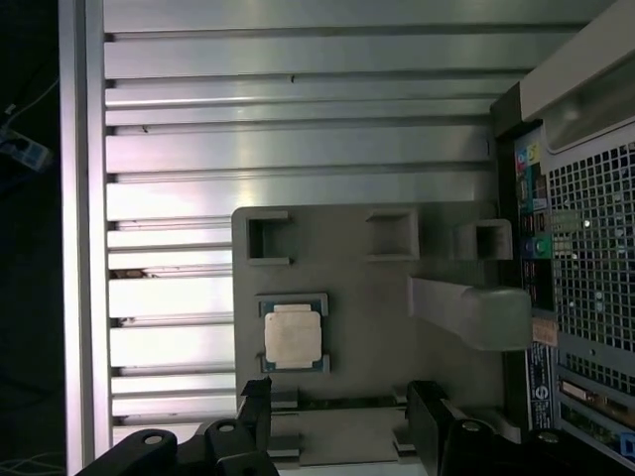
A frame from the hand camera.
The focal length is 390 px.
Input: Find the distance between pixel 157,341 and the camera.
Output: Somewhere near 31.9 cm.
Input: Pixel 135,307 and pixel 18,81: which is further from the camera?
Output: Pixel 18,81 is deeper.
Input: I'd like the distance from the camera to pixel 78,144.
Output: Roughly 32.2 cm.
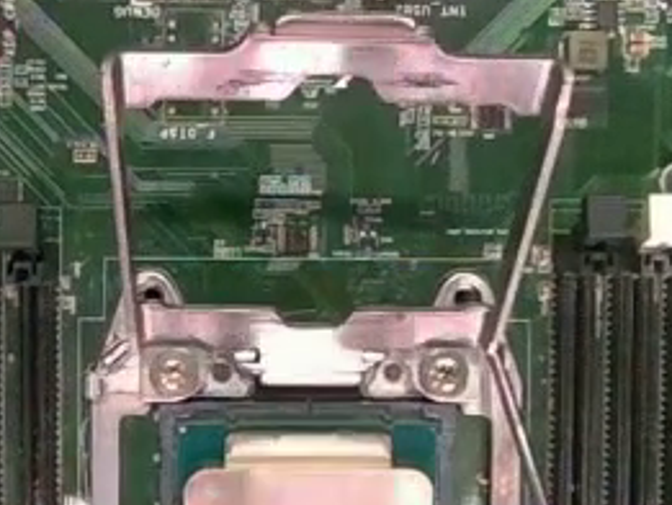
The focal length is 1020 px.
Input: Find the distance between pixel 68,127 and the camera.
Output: Somewhere near 17.8 cm.
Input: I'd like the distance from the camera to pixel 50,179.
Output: Roughly 17.8 cm.
